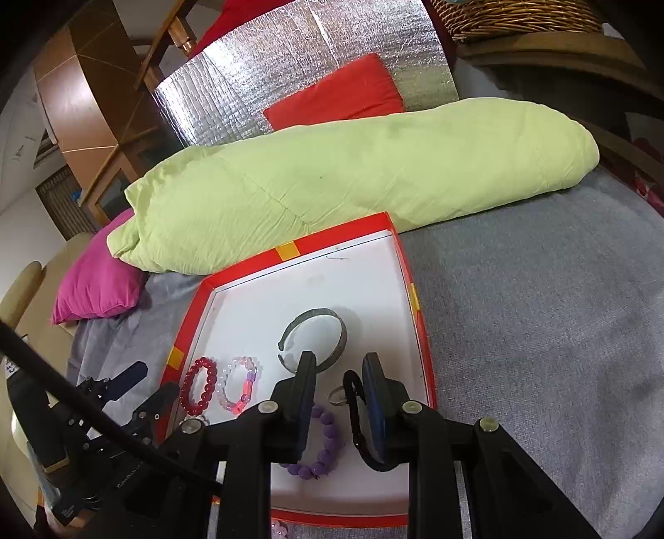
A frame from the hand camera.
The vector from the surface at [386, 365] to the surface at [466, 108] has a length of 33.2 centimeters.
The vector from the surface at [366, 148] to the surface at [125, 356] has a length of 55.5 centimeters.
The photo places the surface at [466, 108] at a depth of 23.8 centimeters.
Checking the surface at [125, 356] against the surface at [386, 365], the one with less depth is the surface at [386, 365].
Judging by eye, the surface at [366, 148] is 24.7 centimeters from the camera.
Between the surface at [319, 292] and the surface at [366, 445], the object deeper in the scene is the surface at [319, 292].
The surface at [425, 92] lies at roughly 56.7 centimeters from the camera.
